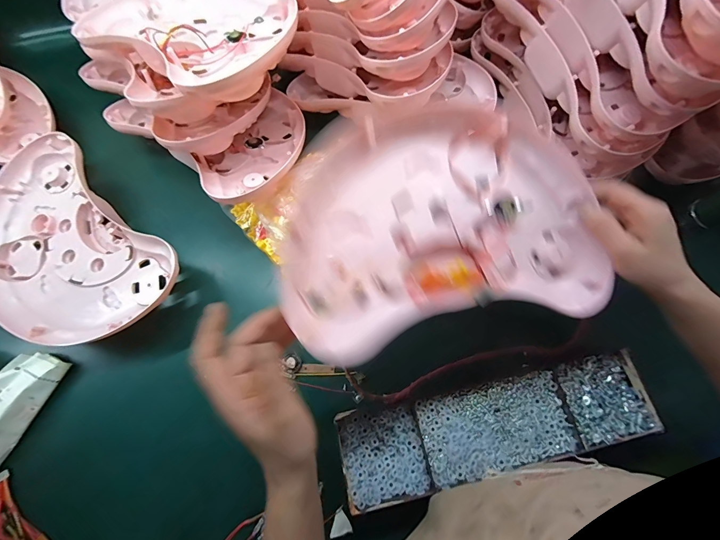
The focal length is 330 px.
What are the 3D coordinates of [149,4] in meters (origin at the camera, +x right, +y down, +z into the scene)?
(-0.322, -0.407, 0.505)

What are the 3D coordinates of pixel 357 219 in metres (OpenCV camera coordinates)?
(-0.002, -0.051, 0.329)

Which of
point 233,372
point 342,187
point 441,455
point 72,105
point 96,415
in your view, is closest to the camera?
point 233,372

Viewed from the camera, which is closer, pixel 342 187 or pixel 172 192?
pixel 342 187

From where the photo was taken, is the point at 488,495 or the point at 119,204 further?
the point at 119,204

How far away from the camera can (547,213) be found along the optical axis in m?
0.372

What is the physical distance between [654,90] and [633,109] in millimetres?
70

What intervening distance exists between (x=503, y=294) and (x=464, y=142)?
0.550 feet

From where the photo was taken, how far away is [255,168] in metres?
0.502

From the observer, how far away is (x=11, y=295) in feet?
1.527

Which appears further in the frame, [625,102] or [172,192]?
[172,192]

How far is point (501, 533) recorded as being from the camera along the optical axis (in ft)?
0.772

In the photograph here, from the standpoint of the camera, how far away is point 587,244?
14.14 inches

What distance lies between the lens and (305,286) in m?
0.314

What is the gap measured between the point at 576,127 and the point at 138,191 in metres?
0.689

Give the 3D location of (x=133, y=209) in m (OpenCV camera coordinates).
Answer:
(-0.389, -0.104, 0.568)

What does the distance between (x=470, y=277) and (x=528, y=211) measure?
0.336 ft

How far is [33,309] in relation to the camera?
0.462 metres

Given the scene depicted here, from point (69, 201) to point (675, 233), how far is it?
2.546ft

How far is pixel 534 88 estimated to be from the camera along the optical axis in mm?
503

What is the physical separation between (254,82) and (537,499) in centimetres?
48.9

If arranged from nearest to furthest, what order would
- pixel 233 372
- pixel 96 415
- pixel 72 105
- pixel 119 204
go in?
1. pixel 233 372
2. pixel 96 415
3. pixel 119 204
4. pixel 72 105

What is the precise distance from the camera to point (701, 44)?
310 millimetres
